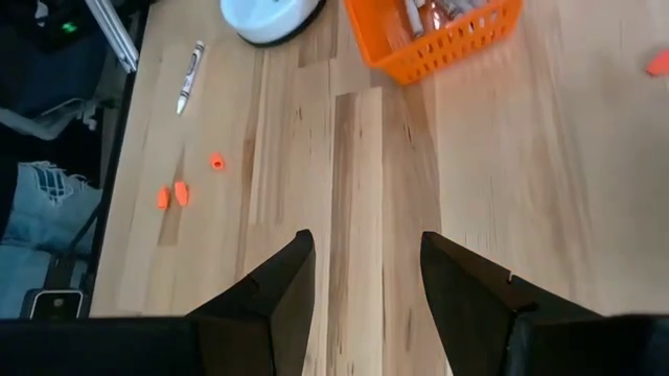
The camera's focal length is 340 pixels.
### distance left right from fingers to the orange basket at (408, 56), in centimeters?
Best guess: 3.5 centimeters right.

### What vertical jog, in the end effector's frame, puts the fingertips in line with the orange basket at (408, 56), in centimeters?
Move the gripper 5.8 centimeters up.

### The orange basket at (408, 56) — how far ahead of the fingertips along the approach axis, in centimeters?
It's 15.3 centimeters.

